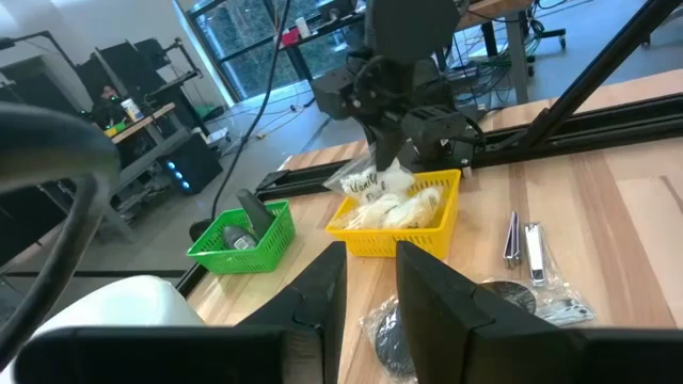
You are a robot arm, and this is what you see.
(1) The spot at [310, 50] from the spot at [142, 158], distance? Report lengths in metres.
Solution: 2.45 m
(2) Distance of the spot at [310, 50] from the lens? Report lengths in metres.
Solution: 4.51 m
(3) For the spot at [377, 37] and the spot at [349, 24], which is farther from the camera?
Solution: the spot at [349, 24]
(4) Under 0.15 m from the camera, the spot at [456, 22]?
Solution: no
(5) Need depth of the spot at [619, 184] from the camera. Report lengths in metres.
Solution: 0.38 m
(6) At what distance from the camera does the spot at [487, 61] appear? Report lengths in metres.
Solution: 2.74 m
